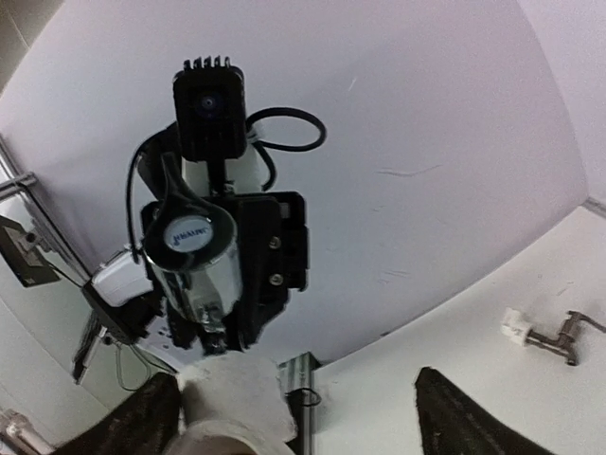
Note to self: check how much farther the spot at x=477, y=301 is from the camera than the spot at x=153, y=352.
around 9.8 cm

Find the depth of the spot at x=112, y=84.
around 50.4 cm

Range to the spot at x=455, y=371?
around 46.1 cm

the depth at the spot at x=387, y=131?
around 51.9 cm

